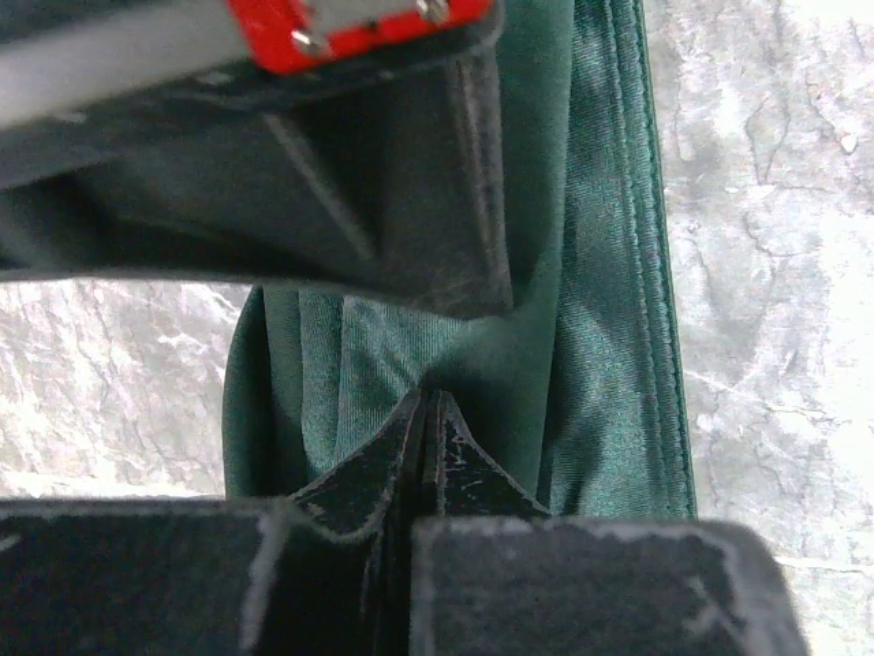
How far away from the viewer does the soft dark green cloth napkin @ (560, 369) sit?
[A] 0.067 meters
[B] 0.031 meters
[C] 0.144 meters
Answer: C
quick check: the soft dark green cloth napkin left or right of the tool tip
[A] left
[B] right
Answer: B
